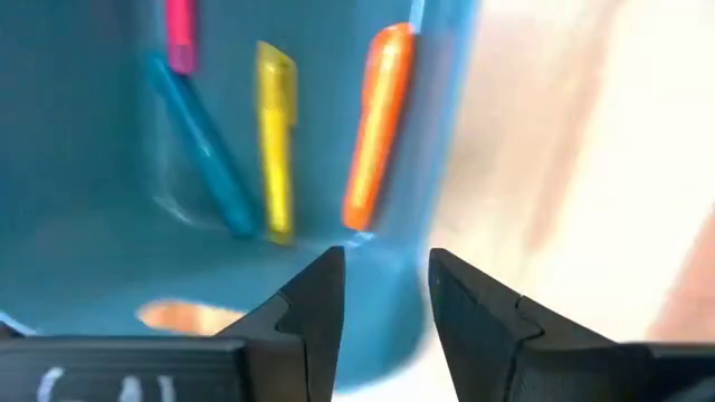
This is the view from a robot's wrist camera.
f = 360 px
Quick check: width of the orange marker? roughly 1.5 cm
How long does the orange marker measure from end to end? roughly 8.9 cm
